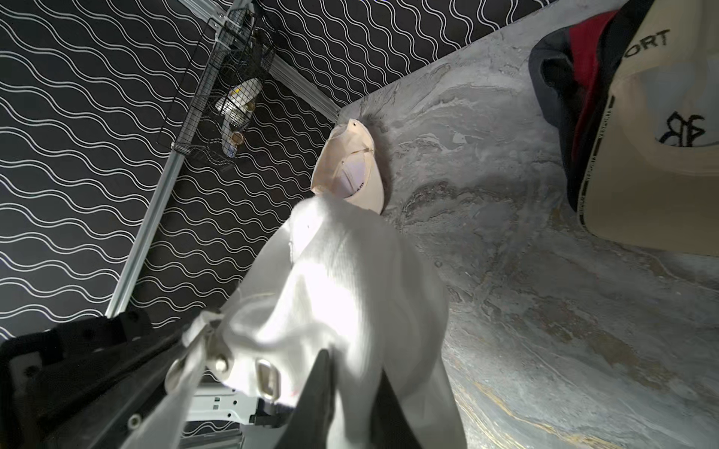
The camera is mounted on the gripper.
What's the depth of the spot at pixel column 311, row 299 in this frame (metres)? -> 0.100 m
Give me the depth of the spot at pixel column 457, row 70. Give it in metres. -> 0.574 m
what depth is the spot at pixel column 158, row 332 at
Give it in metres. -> 0.153 m
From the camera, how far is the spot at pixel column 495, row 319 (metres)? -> 0.364 m
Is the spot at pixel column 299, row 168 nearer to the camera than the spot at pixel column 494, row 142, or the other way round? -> The spot at pixel column 494, row 142
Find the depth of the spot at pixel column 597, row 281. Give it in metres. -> 0.300 m
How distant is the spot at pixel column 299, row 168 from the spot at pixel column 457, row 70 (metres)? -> 0.556 m
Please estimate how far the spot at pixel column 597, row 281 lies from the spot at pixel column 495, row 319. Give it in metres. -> 0.125 m
